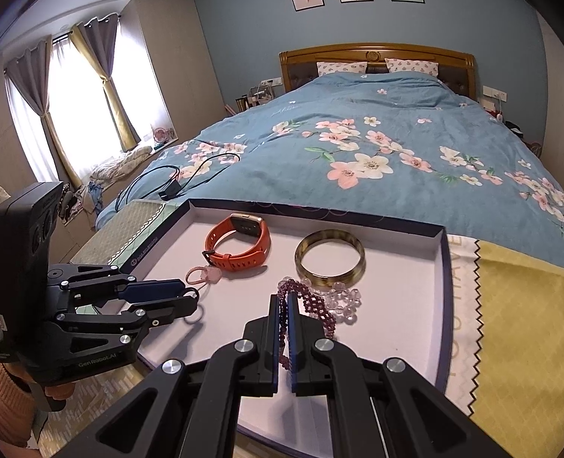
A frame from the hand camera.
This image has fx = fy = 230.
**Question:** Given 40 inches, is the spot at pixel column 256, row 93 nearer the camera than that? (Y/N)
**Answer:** N

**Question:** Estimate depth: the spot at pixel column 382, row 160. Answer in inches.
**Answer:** 18.1 inches

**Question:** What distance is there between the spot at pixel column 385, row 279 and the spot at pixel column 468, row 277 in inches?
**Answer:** 3.2 inches

